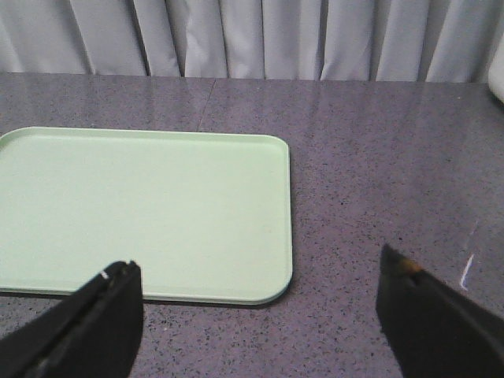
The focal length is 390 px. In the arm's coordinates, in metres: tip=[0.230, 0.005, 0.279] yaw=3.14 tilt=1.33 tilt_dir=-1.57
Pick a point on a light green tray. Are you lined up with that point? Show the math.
Light green tray: pixel (191, 205)
Spot straight below the gripper: below the picture
Error right in the picture: about -0.072 m
Error up in the picture: about 0.250 m
Picture right, in the arm's axes = (cos(yaw), sin(yaw)) = (cos(3.14), sin(3.14)) = (-1.000, 0.002)
Picture up, in the arm's axes = (-sin(yaw), cos(yaw)) = (-0.002, -1.000)
Move = error right * picture right + error up * picture up = -0.072 * (-1.000, 0.002) + 0.250 * (-0.002, -1.000) = (0.071, -0.250) m
New position = tip + move = (0.230, 0.005) + (0.071, -0.250) = (0.301, -0.245) m
Length of the move = sqrt(0.071^2 + (-0.250)^2) = 0.260 m
Lined up (within 0.02 m)? 0.260 >= 0.02, so no
